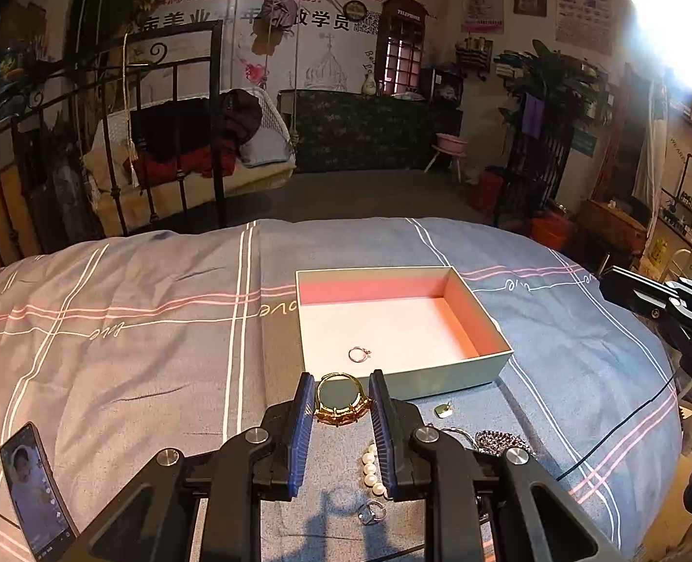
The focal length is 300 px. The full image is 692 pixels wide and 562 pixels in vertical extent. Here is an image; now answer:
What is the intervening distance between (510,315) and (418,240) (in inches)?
8.43

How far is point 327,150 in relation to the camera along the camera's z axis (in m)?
2.417

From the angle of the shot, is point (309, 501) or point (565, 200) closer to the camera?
point (309, 501)

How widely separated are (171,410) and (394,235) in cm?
43.8

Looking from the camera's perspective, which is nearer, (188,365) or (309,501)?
(309,501)

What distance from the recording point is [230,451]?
68 mm

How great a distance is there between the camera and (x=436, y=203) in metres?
2.172

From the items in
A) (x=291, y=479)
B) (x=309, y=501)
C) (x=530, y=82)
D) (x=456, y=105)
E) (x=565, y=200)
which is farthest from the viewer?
(x=456, y=105)

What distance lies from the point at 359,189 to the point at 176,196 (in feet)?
4.580

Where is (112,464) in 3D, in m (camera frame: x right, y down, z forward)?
(-0.206, 0.155, 0.162)

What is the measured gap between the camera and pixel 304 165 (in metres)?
2.406

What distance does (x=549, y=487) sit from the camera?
4.7 centimetres

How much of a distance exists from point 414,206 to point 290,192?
902 millimetres

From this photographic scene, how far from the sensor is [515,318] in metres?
0.367

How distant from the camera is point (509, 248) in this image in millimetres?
536

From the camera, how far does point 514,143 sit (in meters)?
1.556

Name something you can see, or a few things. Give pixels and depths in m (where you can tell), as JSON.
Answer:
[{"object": "phone", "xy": [35, 494]}, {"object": "open box", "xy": [470, 382], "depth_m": 0.267}, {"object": "small pale charm", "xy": [444, 410], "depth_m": 0.251}, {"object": "gold ring", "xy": [342, 401]}, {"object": "pearl bracelet", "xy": [369, 469]}, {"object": "silver ring", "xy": [372, 512]}]

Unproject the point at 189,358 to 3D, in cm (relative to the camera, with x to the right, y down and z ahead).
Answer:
(-16.9, 8.2, 28.4)
